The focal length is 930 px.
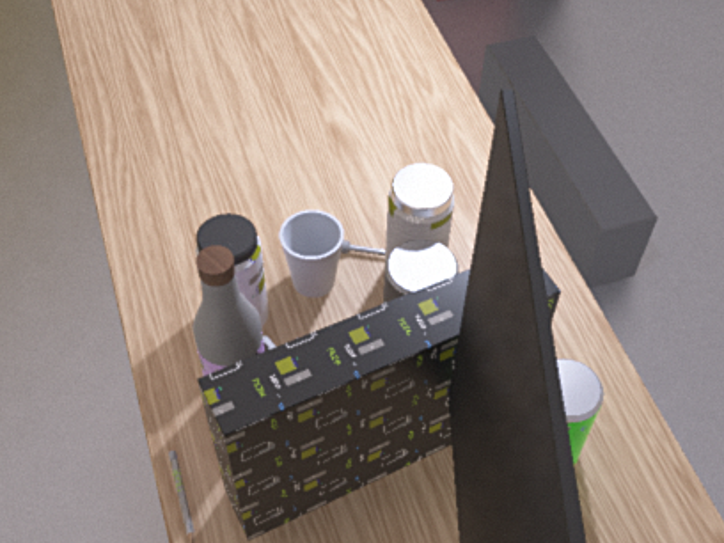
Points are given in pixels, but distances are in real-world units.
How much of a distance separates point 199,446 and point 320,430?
20.4 cm

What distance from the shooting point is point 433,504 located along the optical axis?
881 mm

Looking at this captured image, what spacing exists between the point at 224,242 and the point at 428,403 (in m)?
0.252

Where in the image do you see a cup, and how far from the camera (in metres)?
(311, 242), 1.029 metres

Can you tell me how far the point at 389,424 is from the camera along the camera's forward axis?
0.816 metres

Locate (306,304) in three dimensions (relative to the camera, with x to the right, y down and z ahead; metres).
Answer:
(-0.061, 0.036, 1.024)

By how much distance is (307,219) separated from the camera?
1.005m

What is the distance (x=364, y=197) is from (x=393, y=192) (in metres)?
0.192

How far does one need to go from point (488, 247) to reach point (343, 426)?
259mm

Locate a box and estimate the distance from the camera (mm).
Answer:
(338, 405), 744 mm

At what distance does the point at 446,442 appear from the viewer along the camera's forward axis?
35.76 inches

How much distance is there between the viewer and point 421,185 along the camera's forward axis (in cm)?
93.6

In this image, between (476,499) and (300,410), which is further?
(300,410)

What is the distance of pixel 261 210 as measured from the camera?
1.107 metres

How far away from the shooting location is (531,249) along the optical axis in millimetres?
466

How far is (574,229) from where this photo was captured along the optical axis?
2161mm

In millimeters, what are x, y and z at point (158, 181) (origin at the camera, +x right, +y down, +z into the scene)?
(-243, -107, 1132)
